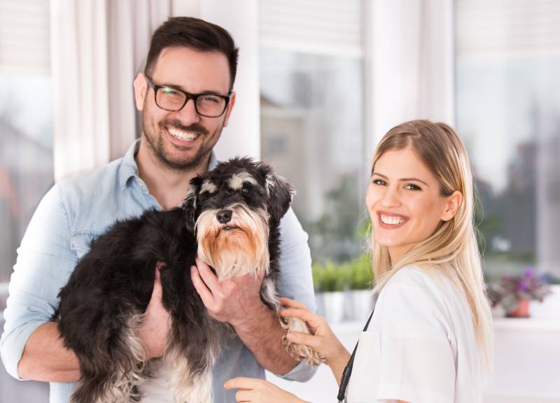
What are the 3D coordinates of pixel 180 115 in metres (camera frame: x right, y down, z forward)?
(-0.38, -0.33, 2.08)

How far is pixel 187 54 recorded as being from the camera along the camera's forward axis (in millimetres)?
2086

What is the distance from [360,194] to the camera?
4.67m

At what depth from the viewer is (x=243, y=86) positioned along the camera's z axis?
135 inches

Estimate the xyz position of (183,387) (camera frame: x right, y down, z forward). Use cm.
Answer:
(-34, 65, 190)

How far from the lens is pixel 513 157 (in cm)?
478

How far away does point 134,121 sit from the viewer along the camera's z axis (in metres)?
2.76

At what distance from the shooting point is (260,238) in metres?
1.85

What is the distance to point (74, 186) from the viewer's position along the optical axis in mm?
2062

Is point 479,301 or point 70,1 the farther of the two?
point 70,1

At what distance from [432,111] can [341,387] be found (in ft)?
10.8

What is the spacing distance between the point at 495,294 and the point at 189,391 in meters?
3.28

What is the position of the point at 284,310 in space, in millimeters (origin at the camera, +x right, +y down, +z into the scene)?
(17, 410, 2047)

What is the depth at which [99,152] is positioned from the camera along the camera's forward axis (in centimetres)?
270

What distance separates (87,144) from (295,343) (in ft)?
4.69

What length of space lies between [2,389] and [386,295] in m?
2.18

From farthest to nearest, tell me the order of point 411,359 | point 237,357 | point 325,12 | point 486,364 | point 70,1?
point 325,12
point 70,1
point 237,357
point 486,364
point 411,359

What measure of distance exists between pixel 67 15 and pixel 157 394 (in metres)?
1.83

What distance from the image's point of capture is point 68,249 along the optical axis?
6.64 ft

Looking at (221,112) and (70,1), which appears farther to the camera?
(70,1)

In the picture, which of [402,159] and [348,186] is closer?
[402,159]

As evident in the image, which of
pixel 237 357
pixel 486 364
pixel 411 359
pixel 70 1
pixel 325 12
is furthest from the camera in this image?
pixel 325 12

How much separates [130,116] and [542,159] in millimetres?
3573
